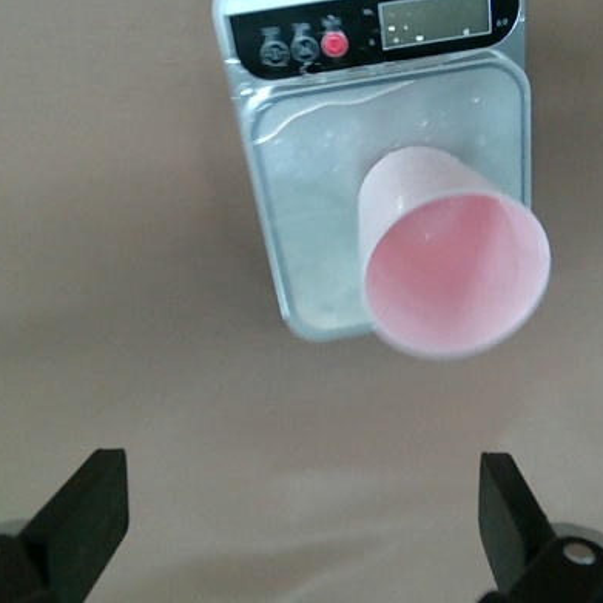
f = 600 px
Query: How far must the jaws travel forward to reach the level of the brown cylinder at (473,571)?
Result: There isn't a brown cylinder in this view.
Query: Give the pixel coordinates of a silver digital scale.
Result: (309,264)
